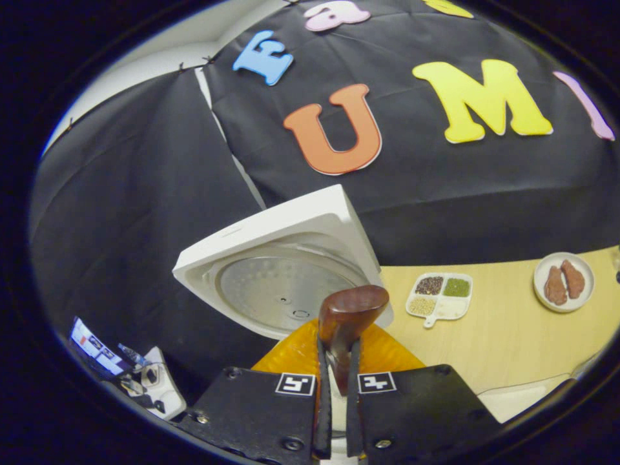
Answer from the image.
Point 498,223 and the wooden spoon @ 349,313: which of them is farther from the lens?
Point 498,223, it's more distant.

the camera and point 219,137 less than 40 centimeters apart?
no

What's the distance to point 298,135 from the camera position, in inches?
I'd say 24 inches.

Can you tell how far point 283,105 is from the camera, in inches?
Estimated at 22 inches.

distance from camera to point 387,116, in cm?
It's roughly 47 centimeters from the lens.

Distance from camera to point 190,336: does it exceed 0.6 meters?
yes

